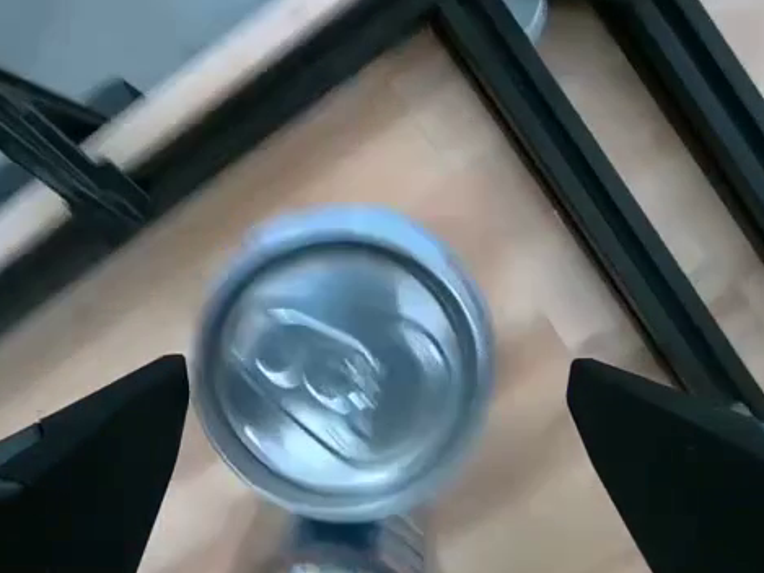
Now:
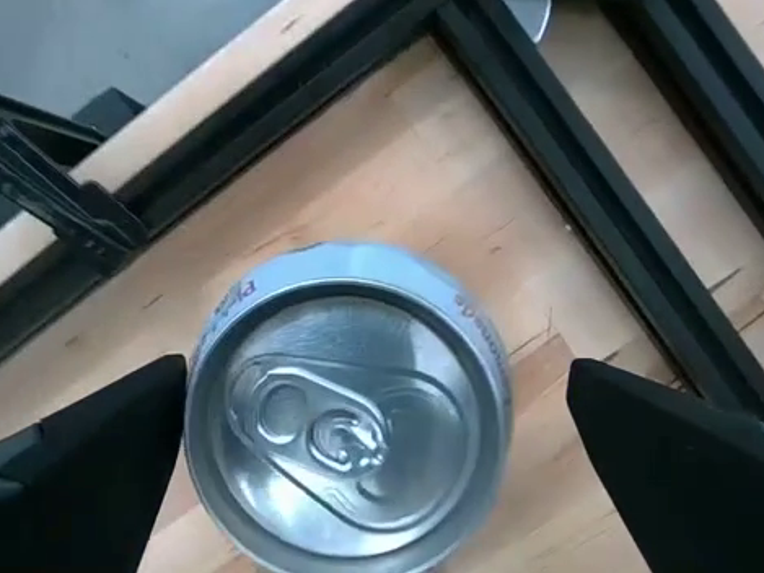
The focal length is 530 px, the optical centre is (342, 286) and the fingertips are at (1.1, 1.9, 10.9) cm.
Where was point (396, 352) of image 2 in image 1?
[387, 301]
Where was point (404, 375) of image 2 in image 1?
[394, 322]
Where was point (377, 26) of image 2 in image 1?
[379, 16]
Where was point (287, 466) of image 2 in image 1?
[286, 404]
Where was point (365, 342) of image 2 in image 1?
[359, 292]
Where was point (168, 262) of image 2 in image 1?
[175, 236]
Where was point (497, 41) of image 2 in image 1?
[493, 35]
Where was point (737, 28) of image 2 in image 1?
[718, 28]
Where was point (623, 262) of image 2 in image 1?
[607, 250]
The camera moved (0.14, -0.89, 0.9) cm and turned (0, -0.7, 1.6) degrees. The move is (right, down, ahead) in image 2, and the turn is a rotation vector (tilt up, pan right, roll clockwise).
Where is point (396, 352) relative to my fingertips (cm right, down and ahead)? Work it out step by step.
Match in image 1: (387, 301)
Lens distortion: small
Corrected for the turn = (387, 301) rotated by (0, 0.7, -1.6) degrees = (394, 300)
Disparity in y = 300 - 352 = -52 px
Pixels from centre = 300 - 286 = 14 px
Depth = (focal length × move down - pixels from centre × move ahead) / disparity = (530 × (-0.89) - 14 × 0.9) / (-52) = (-471.7 - 12.6) / (-52) = -484.3 / (-52) = 9.3 cm
Right of the camera = (x - centre x) × depth / focal length = (396 - 342) × 9.3 / 530 = 0.9 cm
Down from the camera = (y - centre y) × depth / focal length = (352 - 286) × 9.3 / 530 = 1.2 cm
Offset = (right, down, depth) - fingertips = (0.9, 1.2, 9.3) - (1.1, 1.9, 10.9) = (-0.2, -0.7, -1.6) cm
Is that point where the fingertips would close? maybe
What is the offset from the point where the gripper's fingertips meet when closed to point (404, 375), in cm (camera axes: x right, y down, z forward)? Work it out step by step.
Match in image 1: (394, 322)
Lens distortion: small
Corrected for the turn = (394, 322) rotated by (0, 0.7, -1.6) degrees = (402, 320)
Disparity in y = 320 - 375 = -55 px
Pixels from centre = 320 - 286 = 34 px
Depth = (focal length × move down - pixels from centre × move ahead) / disparity = (530 × (-0.89) - 34 × 0.9) / (-55) = (-471.7 - 30.6) / (-55) = -502.3 / (-55) = 9.1 cm
Right of the camera = (x - centre x) × depth / focal length = (404 - 342) × 9.1 / 530 = 1.1 cm
Down from the camera = (y - centre y) × depth / focal length = (375 - 286) × 9.1 / 530 = 1.5 cm
Offset = (right, down, depth) - fingertips = (1.1, 1.5, 9.1) - (1.1, 1.9, 10.9) = (0.0, -0.4, -1.8) cm
Is that point where the fingertips would close? yes
